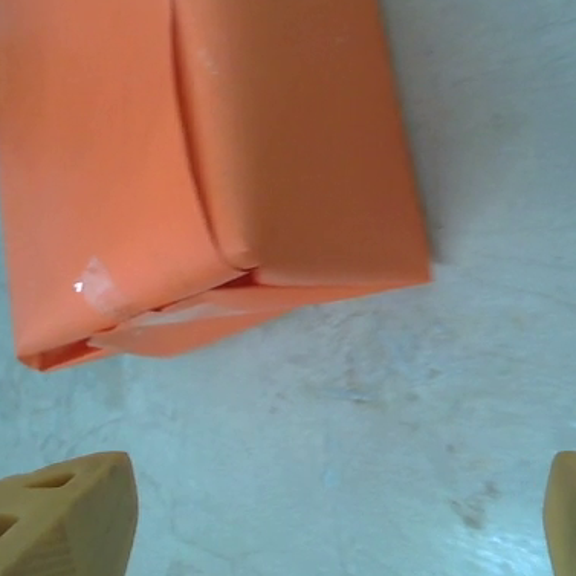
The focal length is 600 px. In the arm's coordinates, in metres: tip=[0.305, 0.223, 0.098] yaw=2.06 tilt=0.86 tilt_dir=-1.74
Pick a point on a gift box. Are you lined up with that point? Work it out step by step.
Gift box: pixel (207, 179)
Spot straight below the gripper: (565, 397)
Offset right in the picture ≈ -0.050 m
Offset up in the picture ≈ 0.054 m
Picture right, in the arm's axes = (cos(yaw), sin(yaw)) = (cos(2.06), sin(2.06)) = (-0.470, 0.883)
Picture up, in the arm's axes = (-sin(yaw), cos(yaw)) = (-0.883, -0.470)
Move = offset right · picture right + offset up · picture up = -0.050 · (-0.470, 0.883) + 0.054 · (-0.883, -0.470) = (-0.024, -0.070) m
Goal = tip + move = (0.305, 0.223) + (-0.024, -0.070) = (0.281, 0.153) m
Distance to move = √((-0.024)² + (-0.070)²) = 0.074 m
Lined up (within 0.02 m)? 0.074 ≥ 0.02, so no
